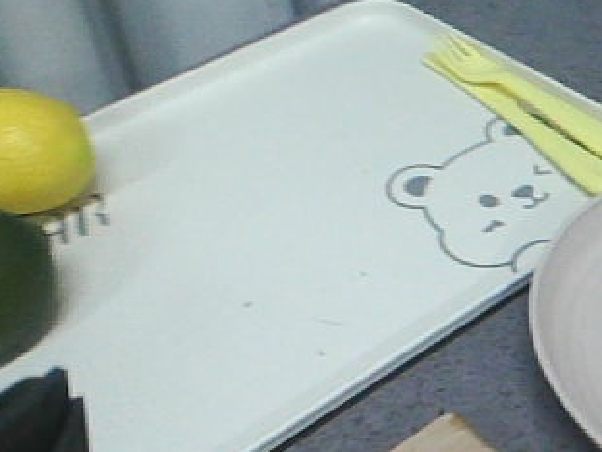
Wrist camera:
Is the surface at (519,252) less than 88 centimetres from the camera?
Yes
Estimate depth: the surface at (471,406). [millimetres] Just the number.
373
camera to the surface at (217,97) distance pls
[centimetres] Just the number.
57.7
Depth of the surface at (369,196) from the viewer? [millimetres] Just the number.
481
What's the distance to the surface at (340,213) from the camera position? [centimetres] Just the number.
47.4
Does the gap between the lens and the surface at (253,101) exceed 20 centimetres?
Yes
